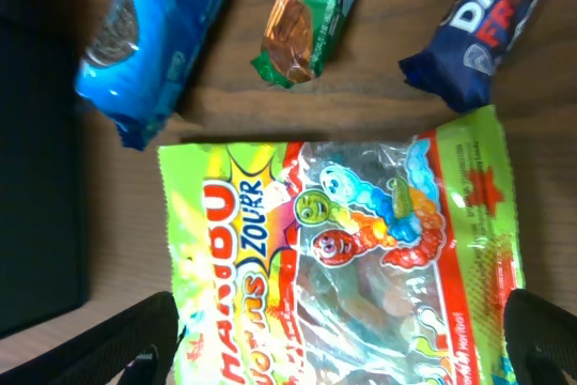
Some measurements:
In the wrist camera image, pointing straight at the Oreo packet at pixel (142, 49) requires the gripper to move up.
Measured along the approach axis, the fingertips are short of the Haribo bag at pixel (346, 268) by 0.051 meters.
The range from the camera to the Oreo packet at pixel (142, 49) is 0.154 meters.
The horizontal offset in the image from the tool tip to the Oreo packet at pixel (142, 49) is 0.087 meters to the left.
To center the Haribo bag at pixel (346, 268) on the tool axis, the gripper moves 0.005 meters to the right and 0.022 meters down.
